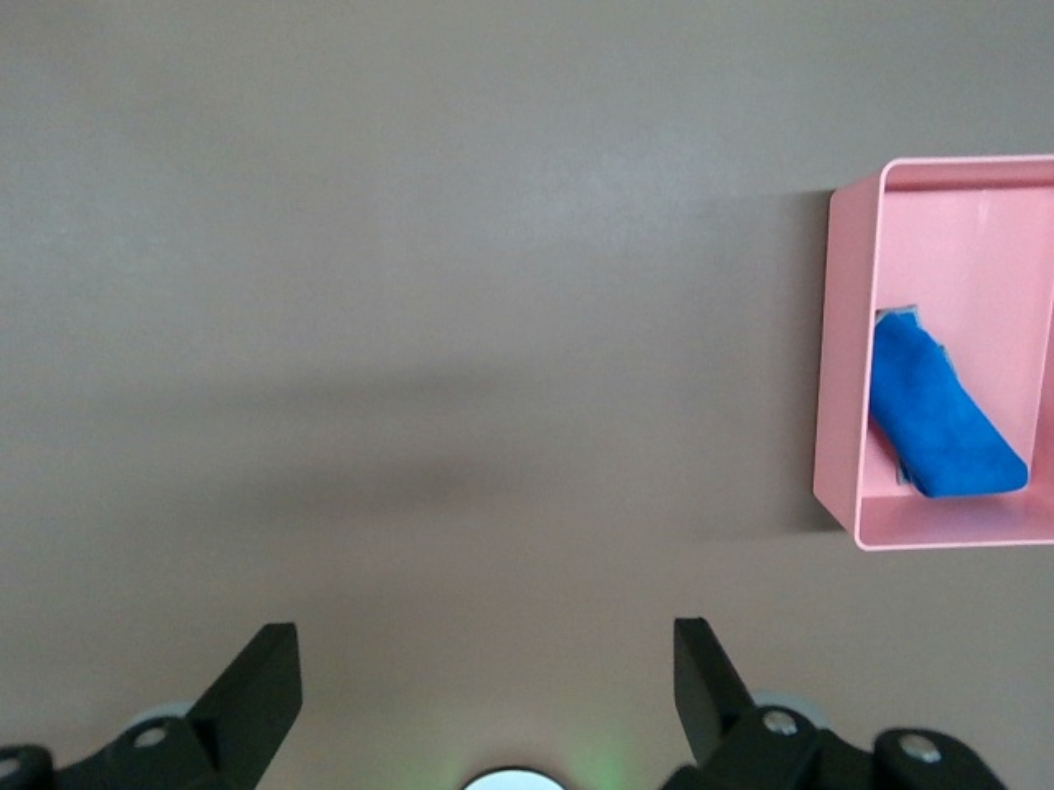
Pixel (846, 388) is 0.06 m above the work surface.
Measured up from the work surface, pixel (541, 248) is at 0.00 m.
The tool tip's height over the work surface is 0.46 m.
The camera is 0.61 m above the work surface.
